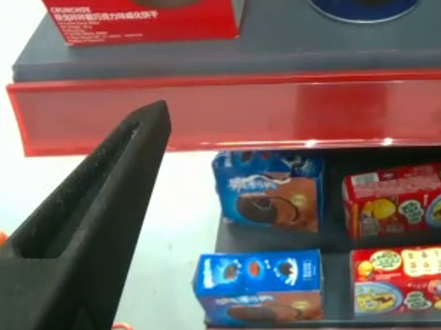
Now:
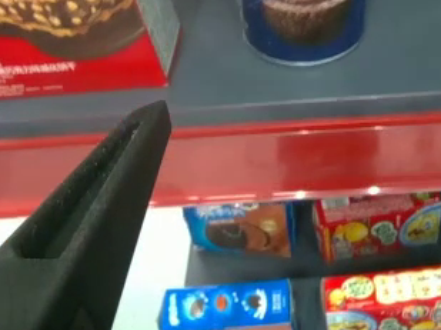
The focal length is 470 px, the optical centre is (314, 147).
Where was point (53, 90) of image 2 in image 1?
[133, 38]
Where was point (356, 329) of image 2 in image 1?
[382, 301]
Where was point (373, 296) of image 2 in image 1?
[400, 268]
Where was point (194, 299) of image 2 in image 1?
[228, 264]
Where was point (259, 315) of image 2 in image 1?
[290, 281]
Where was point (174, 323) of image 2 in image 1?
[209, 286]
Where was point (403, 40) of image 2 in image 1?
out of view
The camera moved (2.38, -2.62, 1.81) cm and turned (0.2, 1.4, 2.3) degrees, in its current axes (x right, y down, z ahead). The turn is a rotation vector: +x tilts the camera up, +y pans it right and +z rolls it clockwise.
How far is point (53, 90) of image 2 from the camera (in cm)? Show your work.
In image 1: (133, 38)
Lens distortion: small
Without the rotation = (133, 38) rotated by (-0.2, -1.4, -2.3) degrees = (116, 46)
Parallax in x = 116 - 53 = 63 px
Pixels from centre = 116 - 314 = -198 px
Depth = (focal length · move right - pixels from centre · move ahead) / parallax = (470 · 2.38 - (-198) · 1.81) / 63 = (1118.6 - (-358.38)) / 63 = 1476.98 / 63 = 23.4 cm
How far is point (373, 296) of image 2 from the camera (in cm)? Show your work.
In image 1: (400, 268)
Lens distortion: small
Without the rotation = (400, 268) rotated by (-0.2, -1.4, -2.3) degrees = (393, 266)
Parallax in y = 266 - 296 = -30 px
Pixels from centre = 266 - 147 = 119 px
Depth = (focal length · move down - pixels from centre · move ahead) / parallax = (470 · (-2.62) - 119 · 1.81) / (-30) = (-1231.4 - 215.39) / (-30) = -1446.79 / (-30) = 48.2 cm
